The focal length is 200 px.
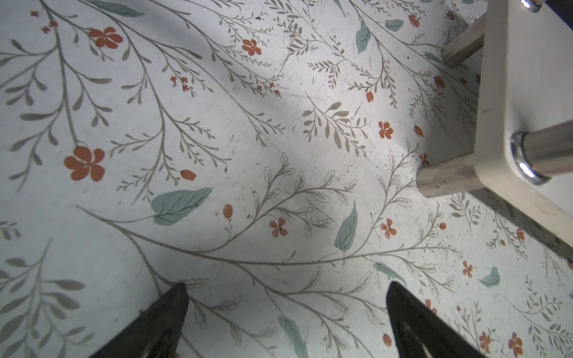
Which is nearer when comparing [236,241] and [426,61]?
[236,241]

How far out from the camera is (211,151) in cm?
12.7

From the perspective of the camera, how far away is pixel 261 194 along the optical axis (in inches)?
5.15

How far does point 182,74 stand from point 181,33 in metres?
0.031

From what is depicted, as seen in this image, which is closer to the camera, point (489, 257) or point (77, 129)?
point (77, 129)

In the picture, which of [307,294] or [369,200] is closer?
[307,294]

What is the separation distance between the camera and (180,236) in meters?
0.112

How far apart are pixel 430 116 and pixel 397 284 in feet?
0.581

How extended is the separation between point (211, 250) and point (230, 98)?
93mm

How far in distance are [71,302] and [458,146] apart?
0.306 m

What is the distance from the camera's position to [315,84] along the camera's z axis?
165mm

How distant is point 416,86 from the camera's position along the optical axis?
0.204m

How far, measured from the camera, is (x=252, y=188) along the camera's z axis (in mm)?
130

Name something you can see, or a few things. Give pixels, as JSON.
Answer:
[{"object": "metal leg", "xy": [545, 152]}]

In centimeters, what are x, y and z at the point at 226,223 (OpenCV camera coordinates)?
(-3.6, 2.5, 12.0)

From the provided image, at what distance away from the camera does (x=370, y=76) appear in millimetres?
187

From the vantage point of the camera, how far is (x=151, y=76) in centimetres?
12.7

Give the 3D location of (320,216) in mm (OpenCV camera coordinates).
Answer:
(24, 24, 140)
